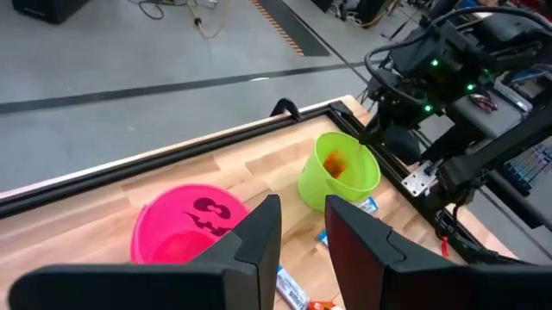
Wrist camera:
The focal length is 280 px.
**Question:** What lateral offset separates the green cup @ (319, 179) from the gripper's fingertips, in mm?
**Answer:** 65 to the right

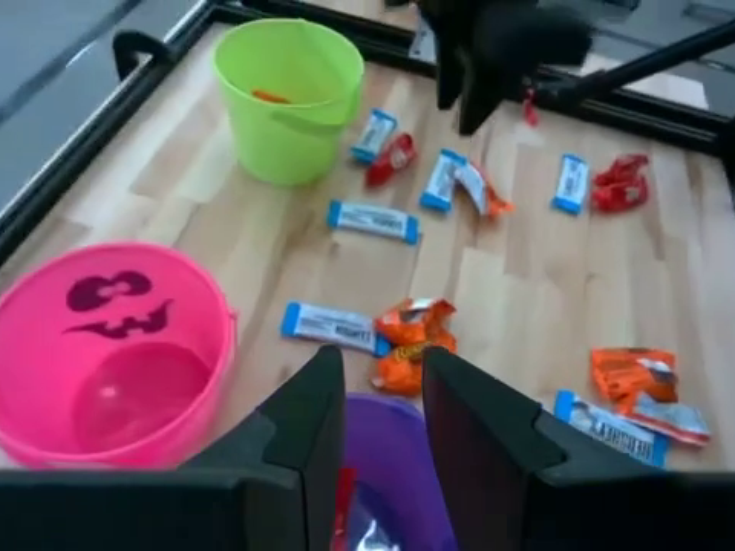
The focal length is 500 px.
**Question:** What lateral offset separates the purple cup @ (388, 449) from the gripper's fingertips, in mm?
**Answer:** 21 to the right

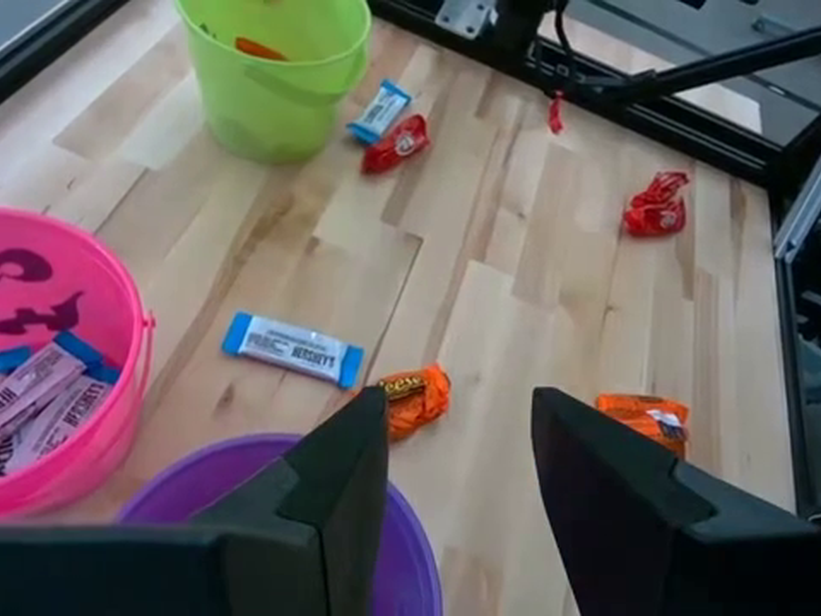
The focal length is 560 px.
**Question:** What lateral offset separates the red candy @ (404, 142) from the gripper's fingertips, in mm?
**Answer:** 19 to the left

